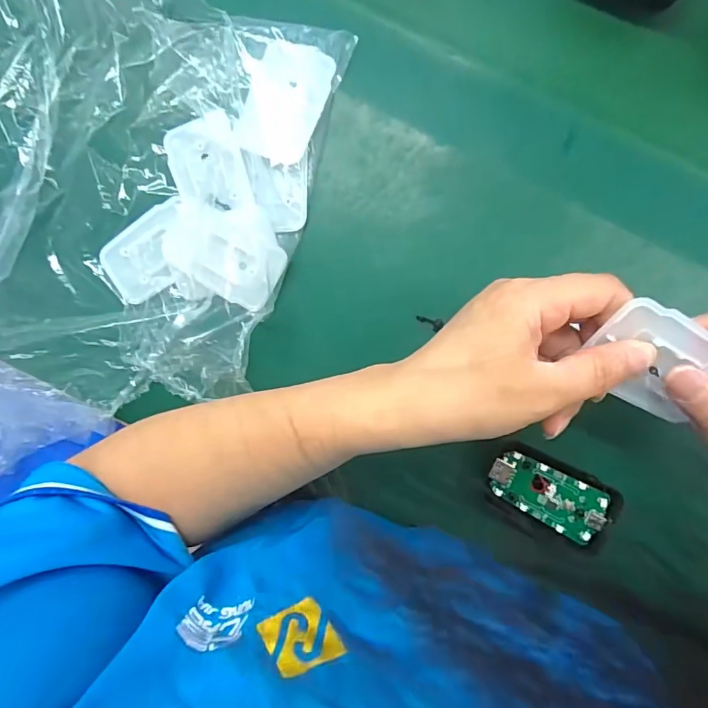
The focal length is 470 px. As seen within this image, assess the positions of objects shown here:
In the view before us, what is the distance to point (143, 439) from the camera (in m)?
0.260

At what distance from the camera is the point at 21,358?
0.291m

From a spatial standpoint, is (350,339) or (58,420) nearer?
(350,339)

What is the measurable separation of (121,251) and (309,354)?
0.444 ft

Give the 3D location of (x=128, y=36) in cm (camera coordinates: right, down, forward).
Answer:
(-13.2, -18.6, 27.3)

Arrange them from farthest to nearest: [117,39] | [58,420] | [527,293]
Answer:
[58,420], [117,39], [527,293]

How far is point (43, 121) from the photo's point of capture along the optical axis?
0.289 meters

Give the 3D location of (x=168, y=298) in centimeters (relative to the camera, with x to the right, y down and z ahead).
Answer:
(-11.4, -3.4, 28.7)

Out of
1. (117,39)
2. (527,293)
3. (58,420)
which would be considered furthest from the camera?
(58,420)

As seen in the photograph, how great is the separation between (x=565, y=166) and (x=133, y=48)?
0.267 m

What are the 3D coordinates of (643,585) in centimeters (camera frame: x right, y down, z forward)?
(15.1, 12.1, 24.4)

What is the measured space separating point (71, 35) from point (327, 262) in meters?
0.206

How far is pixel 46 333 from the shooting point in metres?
0.297

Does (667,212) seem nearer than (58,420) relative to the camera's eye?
Yes

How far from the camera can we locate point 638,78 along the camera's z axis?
27.3cm

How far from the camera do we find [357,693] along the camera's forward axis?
14.8 cm

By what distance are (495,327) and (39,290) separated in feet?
0.937

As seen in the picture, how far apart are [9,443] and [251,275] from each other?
448 millimetres

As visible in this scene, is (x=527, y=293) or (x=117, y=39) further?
(x=117, y=39)

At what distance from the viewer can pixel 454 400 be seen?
0.192 meters

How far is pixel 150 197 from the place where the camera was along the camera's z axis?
0.295 metres

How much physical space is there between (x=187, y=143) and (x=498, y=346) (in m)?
0.230

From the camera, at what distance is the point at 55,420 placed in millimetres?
567
